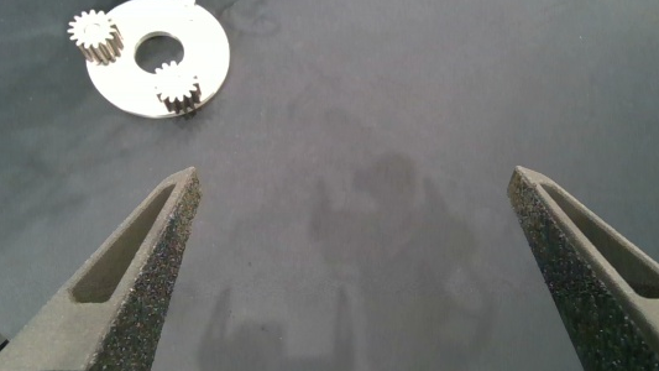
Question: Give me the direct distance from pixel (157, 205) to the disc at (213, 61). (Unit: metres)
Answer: The segment joining pixel (157, 205) and the disc at (213, 61) has a length of 0.339 m.

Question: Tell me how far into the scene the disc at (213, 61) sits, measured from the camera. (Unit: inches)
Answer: The distance between the lens and the disc at (213, 61) is 16.1 in.

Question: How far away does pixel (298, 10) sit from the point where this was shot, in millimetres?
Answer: Relative to the camera, pixel (298, 10) sits at a depth of 453 mm.

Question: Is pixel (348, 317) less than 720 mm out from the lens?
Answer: Yes

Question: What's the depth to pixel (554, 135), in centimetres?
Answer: The depth of pixel (554, 135) is 45.2 cm.

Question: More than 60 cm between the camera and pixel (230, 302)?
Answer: No

